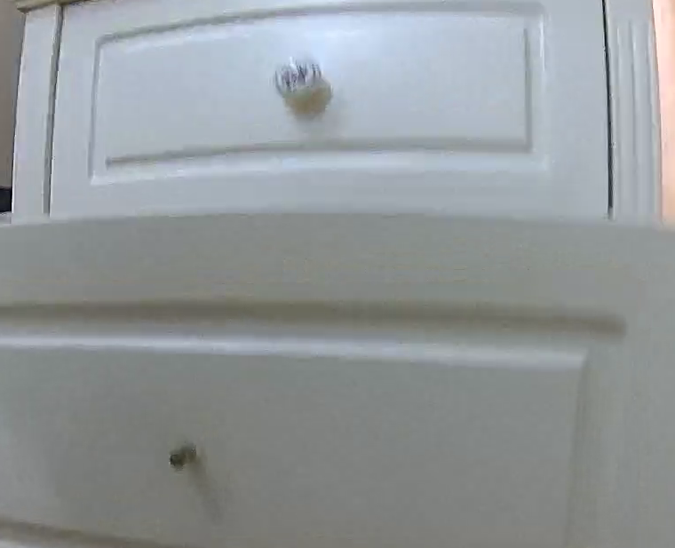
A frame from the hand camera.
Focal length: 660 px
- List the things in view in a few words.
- white drawers, round knob, small metal stub, fluted trim
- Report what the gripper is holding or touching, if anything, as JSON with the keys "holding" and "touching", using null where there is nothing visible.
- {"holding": null, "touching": null}
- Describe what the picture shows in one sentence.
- A close-up of a white piece of furniture with two panelled drawer fronts, the lower one nearer the camera, the upper one with a round knob and the lower one with only a small metal stub.
- Under 30 centimetres from the camera, the white nightstand at column 333, row 95?
- No.
